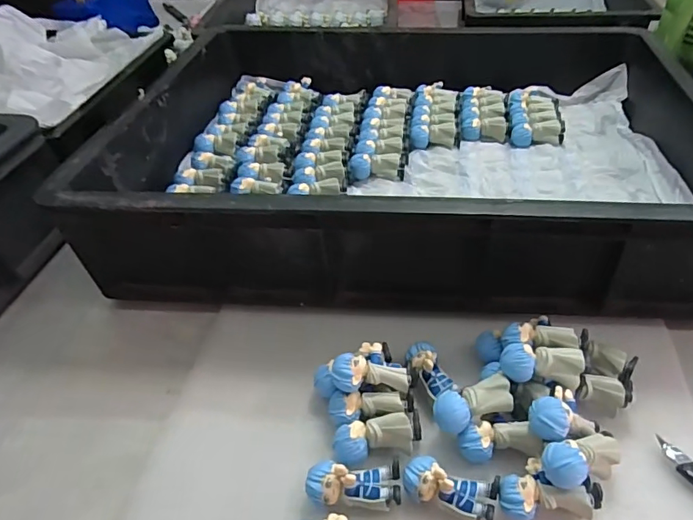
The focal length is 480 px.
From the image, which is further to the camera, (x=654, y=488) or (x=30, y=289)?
(x=30, y=289)

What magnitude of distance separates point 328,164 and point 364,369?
0.264 m

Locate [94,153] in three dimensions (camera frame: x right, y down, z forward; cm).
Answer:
(-21.6, -9.3, 45.5)

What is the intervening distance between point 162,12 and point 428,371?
1058mm

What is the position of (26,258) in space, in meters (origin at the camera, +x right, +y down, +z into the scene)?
(-0.305, -0.001, 0.513)

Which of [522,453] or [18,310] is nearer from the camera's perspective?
[522,453]

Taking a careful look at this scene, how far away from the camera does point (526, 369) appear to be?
32.3 cm

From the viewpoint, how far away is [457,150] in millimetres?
573

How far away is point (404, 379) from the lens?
345 mm

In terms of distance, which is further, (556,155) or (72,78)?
(72,78)

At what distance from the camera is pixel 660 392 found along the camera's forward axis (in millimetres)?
343

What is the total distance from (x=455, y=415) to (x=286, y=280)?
0.639 ft

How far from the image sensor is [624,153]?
1.720 ft

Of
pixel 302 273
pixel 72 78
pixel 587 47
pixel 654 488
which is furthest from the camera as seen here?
pixel 72 78

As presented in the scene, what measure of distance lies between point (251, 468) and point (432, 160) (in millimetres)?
382

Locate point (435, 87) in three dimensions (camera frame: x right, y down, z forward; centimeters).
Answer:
(12.7, -24.0, 65.1)

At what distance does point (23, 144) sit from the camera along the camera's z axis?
1.676 feet

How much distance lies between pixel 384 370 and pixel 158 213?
21.1cm

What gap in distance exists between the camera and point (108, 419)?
1.328ft

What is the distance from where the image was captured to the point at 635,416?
33.5 centimetres

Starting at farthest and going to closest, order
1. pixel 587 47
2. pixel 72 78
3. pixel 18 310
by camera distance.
1. pixel 72 78
2. pixel 587 47
3. pixel 18 310

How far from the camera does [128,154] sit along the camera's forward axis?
0.491m

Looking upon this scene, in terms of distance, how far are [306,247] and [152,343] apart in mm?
169
